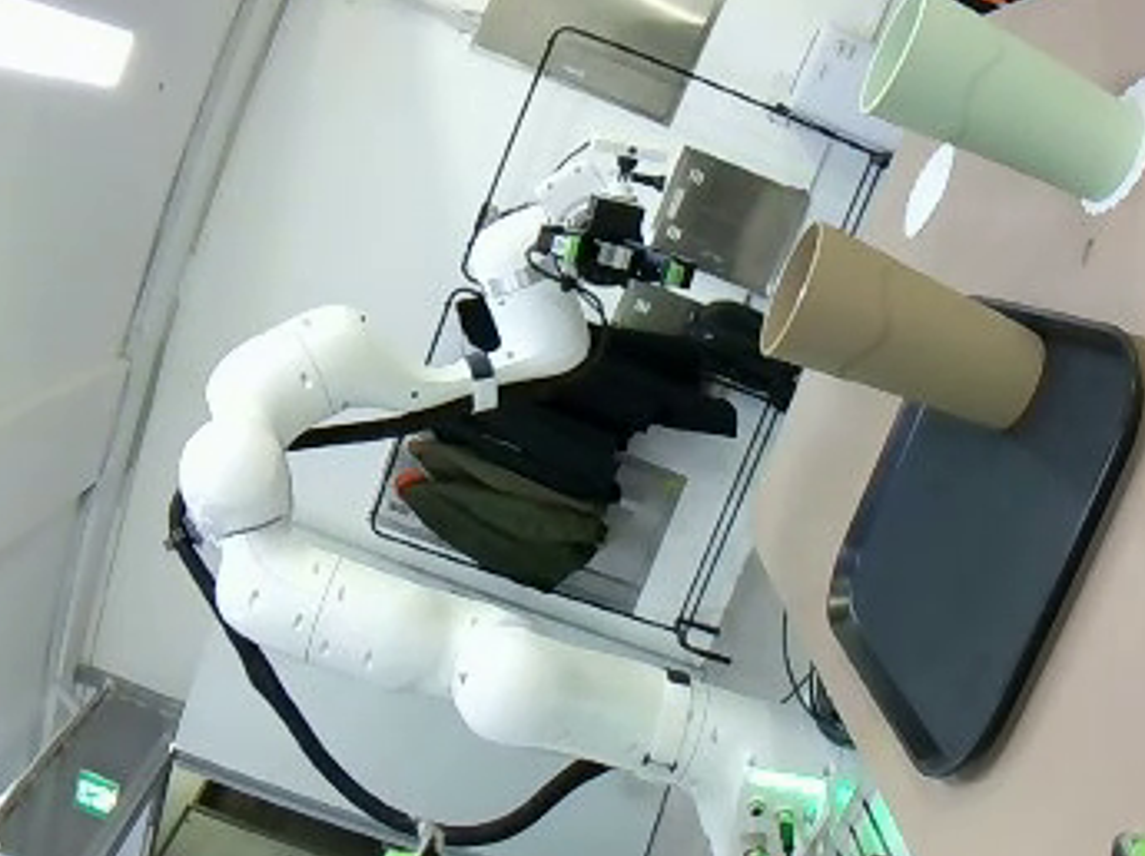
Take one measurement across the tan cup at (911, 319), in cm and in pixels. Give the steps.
Real span ≈ 6.9 cm
Edge pixels: (888, 388), (926, 275)
Span in pixels = √((926 − 888)² + (388 − 275)²) = 119 px
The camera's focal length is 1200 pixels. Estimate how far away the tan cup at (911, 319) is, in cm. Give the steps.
Distance = focal length × real span ÷ span in pixels = 1200 × 6.9 ÷ 119 = 69.6 cm
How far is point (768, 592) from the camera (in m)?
4.410
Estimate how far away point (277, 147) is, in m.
4.211
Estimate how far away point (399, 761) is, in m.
4.412
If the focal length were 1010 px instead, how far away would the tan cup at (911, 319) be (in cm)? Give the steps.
Distance = focal length × real span ÷ span in pixels = 1010 × 6.9 ÷ 119 = 58.6 cm
